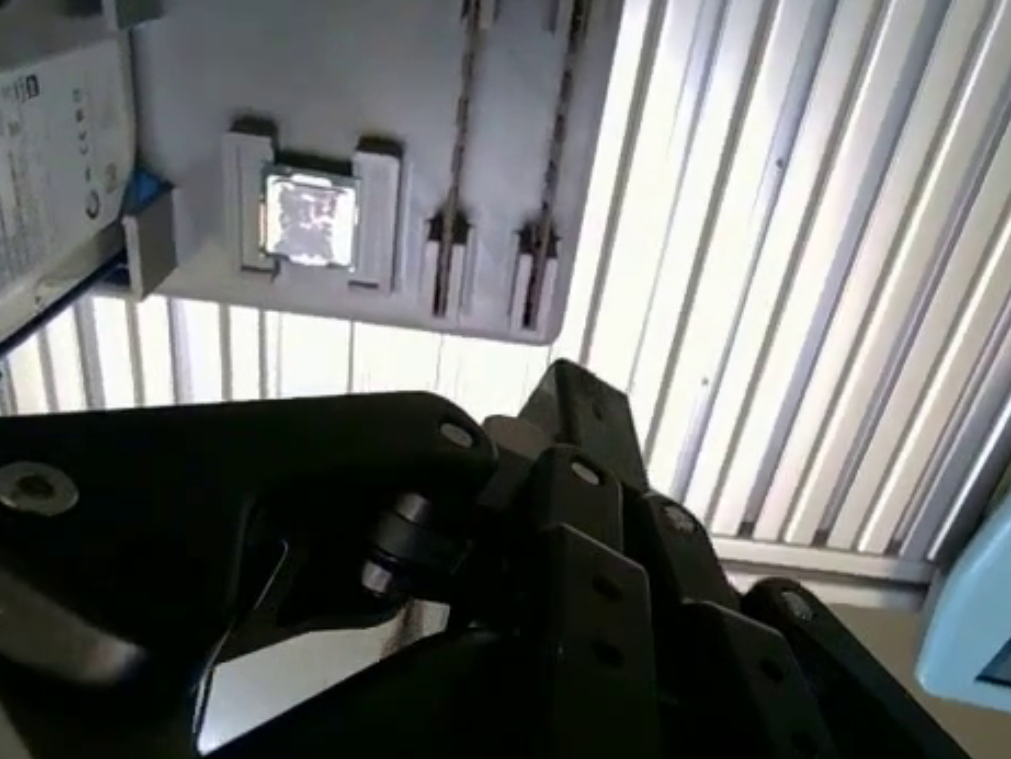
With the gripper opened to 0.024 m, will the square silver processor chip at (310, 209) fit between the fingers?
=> no
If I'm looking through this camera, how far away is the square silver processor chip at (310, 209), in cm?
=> roughly 32.9 cm
